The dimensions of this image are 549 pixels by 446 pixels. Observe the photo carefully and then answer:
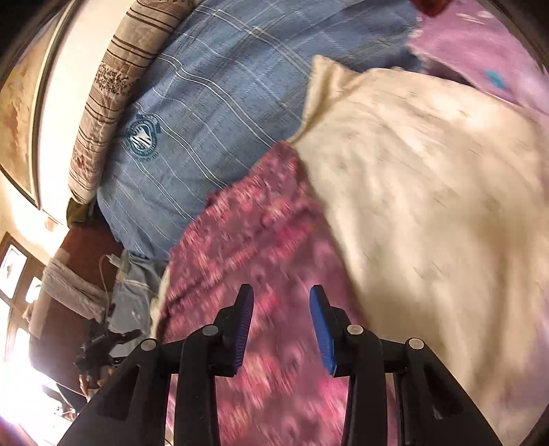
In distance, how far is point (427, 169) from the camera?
138mm

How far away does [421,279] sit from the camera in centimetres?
11.4

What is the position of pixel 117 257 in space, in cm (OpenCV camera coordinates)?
(-68.5, 10.7, 70.6)

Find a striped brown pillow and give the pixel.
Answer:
[113,93]

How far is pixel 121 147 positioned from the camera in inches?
18.43

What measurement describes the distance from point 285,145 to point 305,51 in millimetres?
188

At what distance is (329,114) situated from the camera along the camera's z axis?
0.991 ft

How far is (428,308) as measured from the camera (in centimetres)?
10.2

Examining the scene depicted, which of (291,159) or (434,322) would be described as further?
(291,159)

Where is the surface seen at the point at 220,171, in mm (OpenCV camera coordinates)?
(-128, -138, 447)

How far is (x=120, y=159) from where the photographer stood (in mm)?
494

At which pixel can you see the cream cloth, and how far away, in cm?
[429,192], 13.1 cm

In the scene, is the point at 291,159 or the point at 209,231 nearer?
the point at 291,159

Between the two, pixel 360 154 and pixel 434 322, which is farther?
pixel 360 154

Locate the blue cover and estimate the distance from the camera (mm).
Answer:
(213, 113), 381 mm

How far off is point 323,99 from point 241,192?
20.7cm

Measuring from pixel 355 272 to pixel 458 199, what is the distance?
3.91 inches

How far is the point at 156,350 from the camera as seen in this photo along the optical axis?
0.202ft

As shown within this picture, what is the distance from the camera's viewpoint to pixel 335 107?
0.962ft

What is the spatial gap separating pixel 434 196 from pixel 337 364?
0.137 metres
